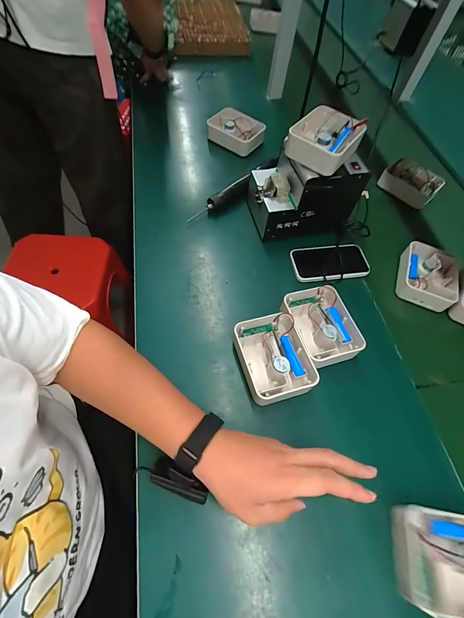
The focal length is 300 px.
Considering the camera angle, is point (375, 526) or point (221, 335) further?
point (221, 335)

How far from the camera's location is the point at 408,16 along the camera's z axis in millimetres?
1058

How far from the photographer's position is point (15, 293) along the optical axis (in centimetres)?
30.9

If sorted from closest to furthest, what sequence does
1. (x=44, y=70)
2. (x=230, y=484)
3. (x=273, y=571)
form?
(x=230, y=484) → (x=273, y=571) → (x=44, y=70)

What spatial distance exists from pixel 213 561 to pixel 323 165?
0.58m

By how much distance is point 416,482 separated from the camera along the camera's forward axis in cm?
50.6

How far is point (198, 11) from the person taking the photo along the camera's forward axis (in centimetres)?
88.5

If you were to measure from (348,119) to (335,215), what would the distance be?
160mm

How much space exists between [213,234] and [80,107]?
1.638 feet

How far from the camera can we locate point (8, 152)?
0.89 metres

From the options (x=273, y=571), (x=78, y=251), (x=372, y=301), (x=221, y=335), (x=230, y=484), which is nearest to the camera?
(x=230, y=484)

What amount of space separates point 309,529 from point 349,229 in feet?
1.73

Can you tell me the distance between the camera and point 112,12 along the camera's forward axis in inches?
30.31

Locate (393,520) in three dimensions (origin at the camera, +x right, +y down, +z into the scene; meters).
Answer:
(0.206, 0.270, 0.387)

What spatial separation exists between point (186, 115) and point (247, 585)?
1027 mm

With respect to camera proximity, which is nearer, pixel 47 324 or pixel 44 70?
pixel 47 324

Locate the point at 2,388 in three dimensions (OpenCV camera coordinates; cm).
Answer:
(-20.1, 6.9, 26.6)

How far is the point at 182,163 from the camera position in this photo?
0.72 m

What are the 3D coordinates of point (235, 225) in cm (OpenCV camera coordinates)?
(0.8, -17.7, 64.4)

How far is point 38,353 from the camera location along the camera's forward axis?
328mm

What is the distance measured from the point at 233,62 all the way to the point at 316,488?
1238mm

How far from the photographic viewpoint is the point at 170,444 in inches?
13.76

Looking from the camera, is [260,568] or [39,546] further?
[260,568]
